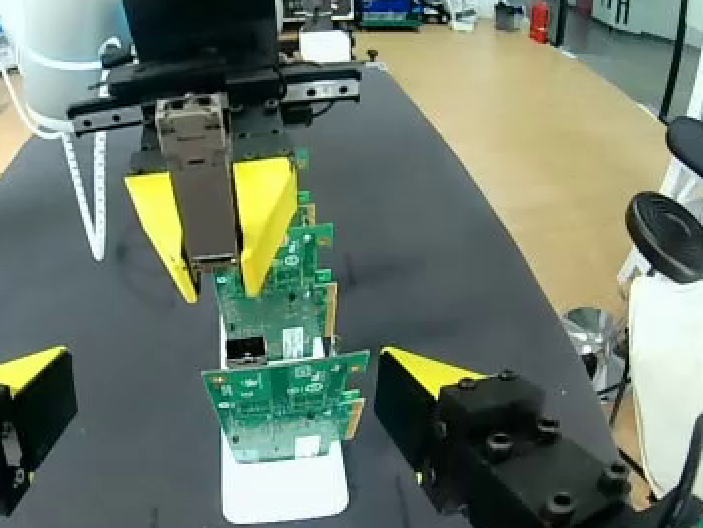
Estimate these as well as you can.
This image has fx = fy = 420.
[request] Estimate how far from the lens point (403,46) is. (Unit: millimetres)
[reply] ~3111 mm
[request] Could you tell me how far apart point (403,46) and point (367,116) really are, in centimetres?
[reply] ~295.1 cm
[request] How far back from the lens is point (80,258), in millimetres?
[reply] ~377 mm
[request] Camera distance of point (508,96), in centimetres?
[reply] ~250.8 cm
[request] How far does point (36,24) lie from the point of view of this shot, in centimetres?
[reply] ~21.9 cm
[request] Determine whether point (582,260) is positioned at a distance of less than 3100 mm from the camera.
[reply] yep
